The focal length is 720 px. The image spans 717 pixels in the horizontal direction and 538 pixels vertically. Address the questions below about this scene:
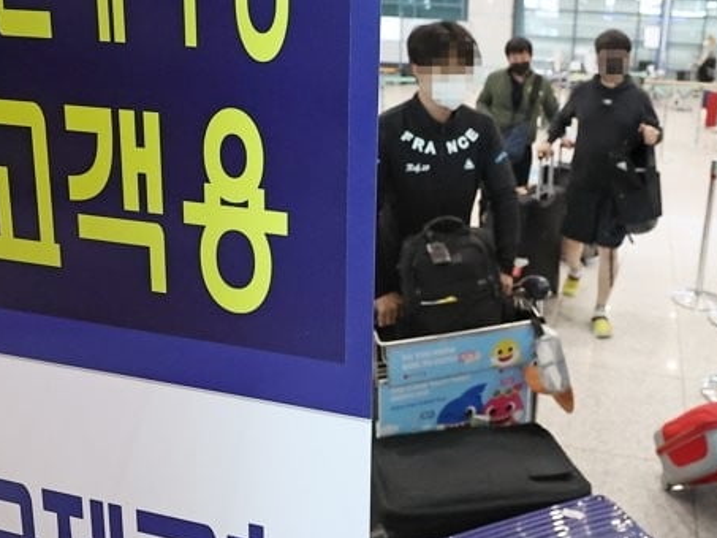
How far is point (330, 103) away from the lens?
0.60m

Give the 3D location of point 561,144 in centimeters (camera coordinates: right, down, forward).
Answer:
(120, -73, 405)

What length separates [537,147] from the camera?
13.4 ft

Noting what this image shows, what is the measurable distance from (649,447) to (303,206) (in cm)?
246

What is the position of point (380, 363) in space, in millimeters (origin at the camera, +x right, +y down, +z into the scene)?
(77, 257, 2022)

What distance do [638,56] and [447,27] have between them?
13.4 metres

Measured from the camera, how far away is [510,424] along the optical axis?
6.62 feet

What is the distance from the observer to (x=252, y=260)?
68 cm

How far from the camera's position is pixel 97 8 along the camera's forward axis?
0.69 metres

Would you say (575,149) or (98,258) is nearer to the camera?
(98,258)

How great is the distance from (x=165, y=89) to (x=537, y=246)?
10.8 ft

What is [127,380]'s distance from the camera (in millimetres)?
774

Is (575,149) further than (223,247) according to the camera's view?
Yes

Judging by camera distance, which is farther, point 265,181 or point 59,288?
point 59,288

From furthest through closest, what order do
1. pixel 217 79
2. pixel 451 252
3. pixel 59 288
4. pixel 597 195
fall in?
1. pixel 597 195
2. pixel 451 252
3. pixel 59 288
4. pixel 217 79

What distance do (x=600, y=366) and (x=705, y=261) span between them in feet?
5.27

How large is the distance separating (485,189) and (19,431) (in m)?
1.82

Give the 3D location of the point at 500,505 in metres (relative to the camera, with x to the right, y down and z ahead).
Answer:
(0.34, 0.56, 1.69)

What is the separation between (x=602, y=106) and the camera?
3.39 meters

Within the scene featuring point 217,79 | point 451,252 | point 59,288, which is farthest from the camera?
point 451,252

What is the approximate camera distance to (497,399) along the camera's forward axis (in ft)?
6.83

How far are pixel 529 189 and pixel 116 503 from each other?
3.34 m

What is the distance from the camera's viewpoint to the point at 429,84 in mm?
2266
